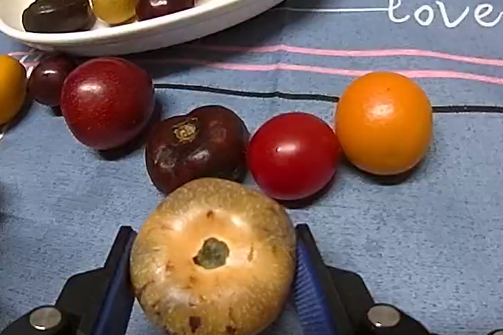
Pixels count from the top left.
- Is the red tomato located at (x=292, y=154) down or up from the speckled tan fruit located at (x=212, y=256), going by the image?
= up
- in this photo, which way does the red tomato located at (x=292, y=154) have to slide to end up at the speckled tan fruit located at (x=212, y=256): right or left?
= left
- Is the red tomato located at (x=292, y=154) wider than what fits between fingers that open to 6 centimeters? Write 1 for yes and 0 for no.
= 0
